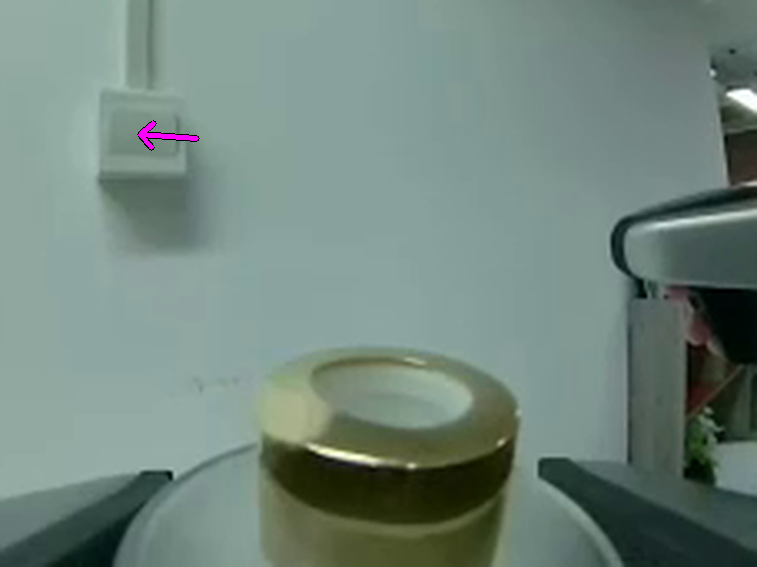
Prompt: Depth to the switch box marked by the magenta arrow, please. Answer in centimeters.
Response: 44 centimeters.

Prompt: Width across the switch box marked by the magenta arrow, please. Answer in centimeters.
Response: 8 centimeters.

